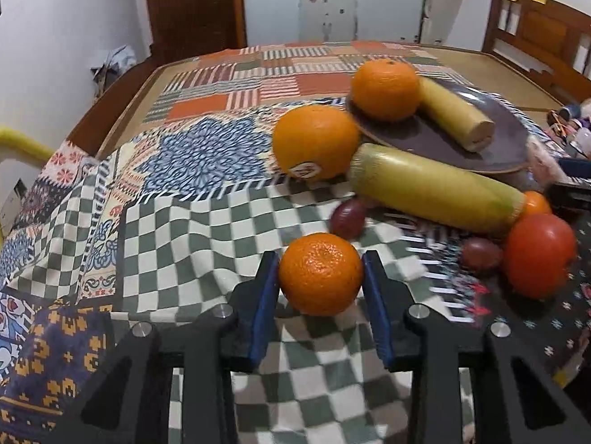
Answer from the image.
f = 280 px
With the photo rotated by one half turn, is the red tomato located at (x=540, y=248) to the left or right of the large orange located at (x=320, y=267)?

left

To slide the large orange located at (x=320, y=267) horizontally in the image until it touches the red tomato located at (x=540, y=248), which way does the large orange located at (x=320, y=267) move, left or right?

right

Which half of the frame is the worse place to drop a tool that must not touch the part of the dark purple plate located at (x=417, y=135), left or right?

right

